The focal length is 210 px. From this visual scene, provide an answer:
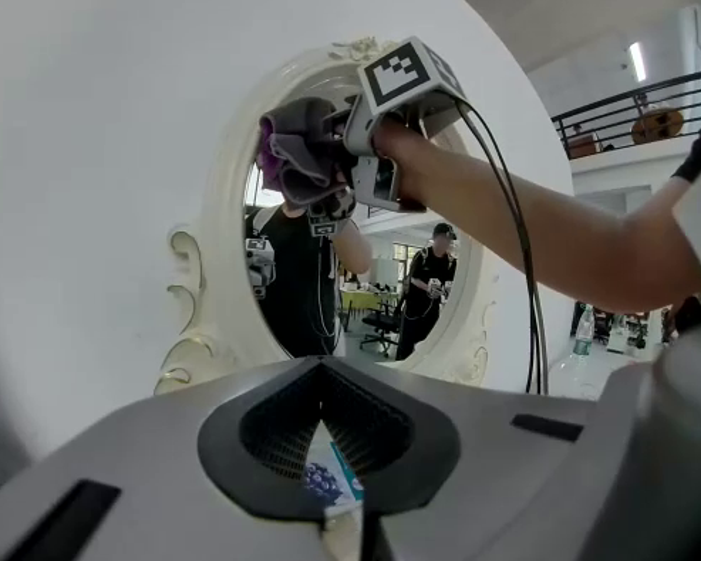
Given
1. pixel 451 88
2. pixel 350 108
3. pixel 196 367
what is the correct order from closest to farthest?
pixel 451 88 → pixel 350 108 → pixel 196 367

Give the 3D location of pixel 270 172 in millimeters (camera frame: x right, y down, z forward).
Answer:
(-101, -140, 244)

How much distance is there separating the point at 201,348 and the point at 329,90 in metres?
0.456

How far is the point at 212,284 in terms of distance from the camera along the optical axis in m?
0.212

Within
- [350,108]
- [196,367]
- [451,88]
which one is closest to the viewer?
[451,88]

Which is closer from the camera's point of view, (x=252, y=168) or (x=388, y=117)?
(x=388, y=117)

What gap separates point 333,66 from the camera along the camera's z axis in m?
0.242

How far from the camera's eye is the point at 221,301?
0.218m

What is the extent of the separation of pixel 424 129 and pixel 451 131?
0.875ft

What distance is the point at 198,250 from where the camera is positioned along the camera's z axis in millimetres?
198

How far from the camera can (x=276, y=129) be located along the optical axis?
21.3cm

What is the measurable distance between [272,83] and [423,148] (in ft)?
0.729

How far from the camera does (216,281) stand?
0.213 m

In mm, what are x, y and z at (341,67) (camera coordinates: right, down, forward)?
(-1, -346, 253)

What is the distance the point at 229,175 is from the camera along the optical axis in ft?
0.667

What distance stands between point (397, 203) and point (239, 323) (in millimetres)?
217

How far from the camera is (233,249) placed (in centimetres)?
21.7

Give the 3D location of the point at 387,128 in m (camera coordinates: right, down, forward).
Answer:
(0.041, -0.149, 0.183)

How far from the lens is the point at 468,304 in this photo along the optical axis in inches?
16.97

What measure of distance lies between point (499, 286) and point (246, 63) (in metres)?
0.657

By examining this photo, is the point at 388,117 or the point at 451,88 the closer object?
the point at 451,88
